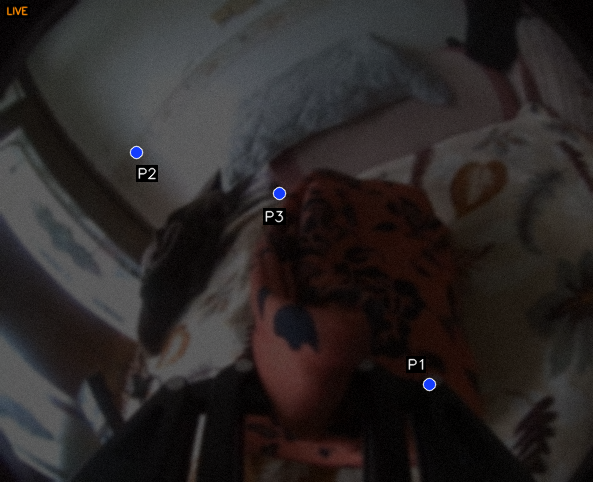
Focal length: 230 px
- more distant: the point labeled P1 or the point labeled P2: the point labeled P2
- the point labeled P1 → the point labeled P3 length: 67 cm
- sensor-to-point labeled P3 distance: 67 cm
